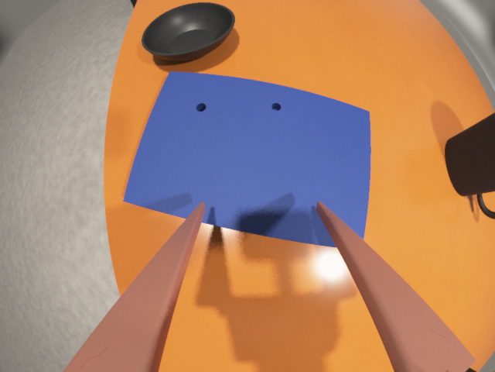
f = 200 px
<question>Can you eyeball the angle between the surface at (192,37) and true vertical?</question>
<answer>~90°</answer>
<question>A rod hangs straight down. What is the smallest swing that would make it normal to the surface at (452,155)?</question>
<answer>~88°</answer>
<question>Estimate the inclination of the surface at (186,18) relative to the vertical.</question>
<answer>~38°</answer>
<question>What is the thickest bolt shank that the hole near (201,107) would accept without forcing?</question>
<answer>~0.9 centimetres</answer>
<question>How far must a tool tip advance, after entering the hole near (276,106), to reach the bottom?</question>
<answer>~1.0 centimetres</answer>
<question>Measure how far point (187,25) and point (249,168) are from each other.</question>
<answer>~21.2 centimetres</answer>
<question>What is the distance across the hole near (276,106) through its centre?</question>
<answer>~0.8 centimetres</answer>
